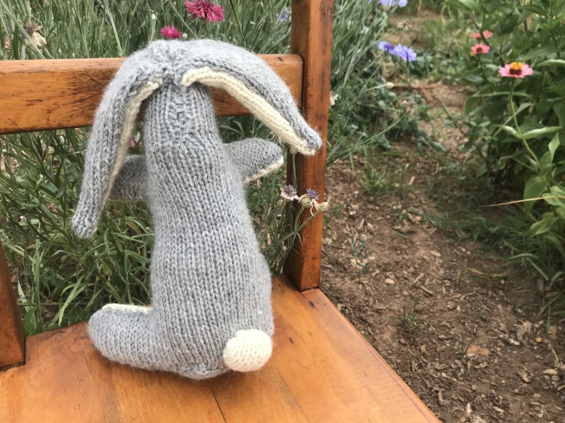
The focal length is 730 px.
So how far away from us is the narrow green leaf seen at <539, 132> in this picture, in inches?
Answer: It's roughly 46.5 in from the lens.
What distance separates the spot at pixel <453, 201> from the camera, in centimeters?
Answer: It's about 157.3 cm away.
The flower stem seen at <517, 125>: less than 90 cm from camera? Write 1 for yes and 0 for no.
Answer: 0
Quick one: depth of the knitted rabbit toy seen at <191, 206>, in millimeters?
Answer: It's 761 mm away.
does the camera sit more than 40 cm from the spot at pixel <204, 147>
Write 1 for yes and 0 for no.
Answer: 1
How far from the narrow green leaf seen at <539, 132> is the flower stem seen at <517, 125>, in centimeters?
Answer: It comes to 8.2 cm.
